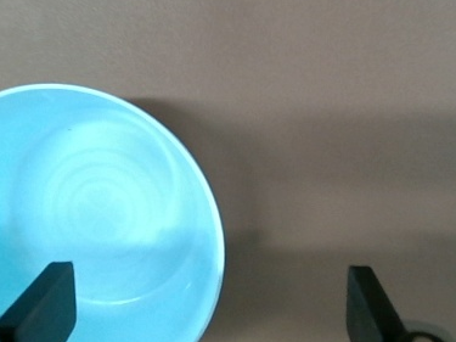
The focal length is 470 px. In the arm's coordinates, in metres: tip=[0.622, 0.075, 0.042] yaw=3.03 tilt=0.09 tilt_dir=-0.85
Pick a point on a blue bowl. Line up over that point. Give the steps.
Blue bowl: pixel (41, 175)
Going straight down, the gripper lands at: (217, 269)
Offset right in the picture ~ -0.081 m
Offset up in the picture ~ 0.027 m
Picture right, in the arm's axes = (cos(yaw), sin(yaw)) = (cos(3.03), sin(3.03)) = (-0.994, 0.111)
Picture up, in the arm's axes = (-sin(yaw), cos(yaw)) = (-0.111, -0.994)
Move = offset right * picture right + offset up * picture up = -0.081 * (-0.994, 0.111) + 0.027 * (-0.111, -0.994) = (0.078, -0.036) m
New position = tip + move = (0.622, 0.075) + (0.078, -0.036) = (0.700, 0.039) m
Distance to move = sqrt(0.078**2 + (-0.036)**2) = 0.086 m
Lined up before moving (within 0.02 m)? 0.086 >= 0.02, so no
